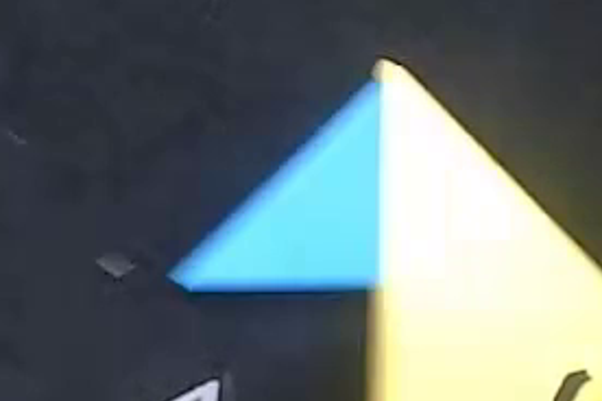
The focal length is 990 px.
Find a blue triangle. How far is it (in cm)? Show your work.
Pixel: (295, 212)
Edge pixels: (271, 176), (373, 283)
Size in the image = √((373 − 271)² + (283 − 176)²) = 148 px
Real size ≈ 2.5 cm
Distance from the camera = focal length × real size / size in the image = 990 × 2.5 / 148 = 16.7 cm
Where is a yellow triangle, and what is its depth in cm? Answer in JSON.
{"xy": [480, 319], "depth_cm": 16.6}
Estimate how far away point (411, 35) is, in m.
0.169
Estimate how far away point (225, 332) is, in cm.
16.5
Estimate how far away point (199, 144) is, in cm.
16.5
